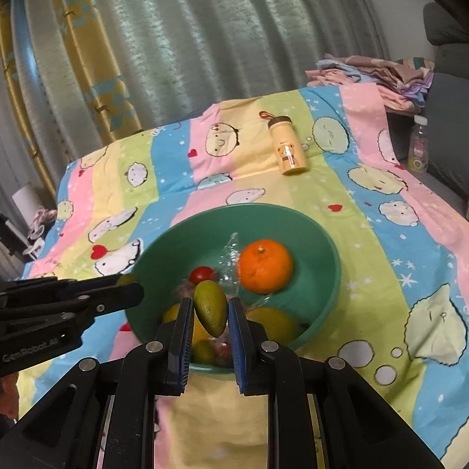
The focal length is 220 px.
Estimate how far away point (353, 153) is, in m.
0.480
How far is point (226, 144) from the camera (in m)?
0.545
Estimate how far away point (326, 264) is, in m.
0.189
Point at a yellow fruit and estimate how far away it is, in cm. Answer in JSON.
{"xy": [280, 326], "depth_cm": 16.6}
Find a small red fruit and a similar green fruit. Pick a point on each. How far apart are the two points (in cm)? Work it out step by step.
Small red fruit: pixel (202, 272), depth ≈ 27.7 cm
Similar green fruit: pixel (210, 302), depth ≈ 11.4 cm
Offset in the image plane ≈ 1.0 cm
Depth offset = 27.7 − 11.4 = 16.3 cm
Total distance = √(offset in the image plane² + depth offset²) = √(1.0² + 16.3²) = 16.3 cm
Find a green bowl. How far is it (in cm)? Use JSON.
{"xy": [196, 241], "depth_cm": 29.2}
